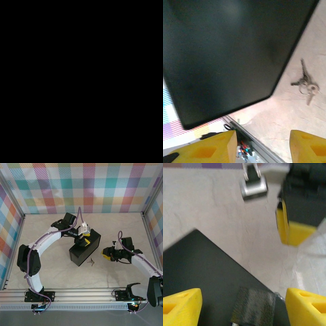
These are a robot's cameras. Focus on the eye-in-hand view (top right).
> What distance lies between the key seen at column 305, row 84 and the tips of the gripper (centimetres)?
14.1 centimetres
